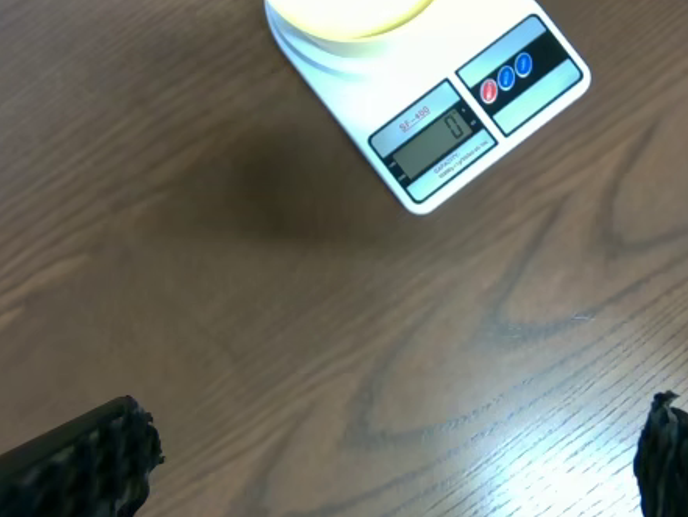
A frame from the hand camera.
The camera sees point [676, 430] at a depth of 3.1 in.
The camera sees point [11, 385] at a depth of 15.0 in.
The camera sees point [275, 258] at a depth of 14.0 in.
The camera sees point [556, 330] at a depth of 12.4 in.
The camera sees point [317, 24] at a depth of 11.3 in.
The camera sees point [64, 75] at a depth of 15.9 in.
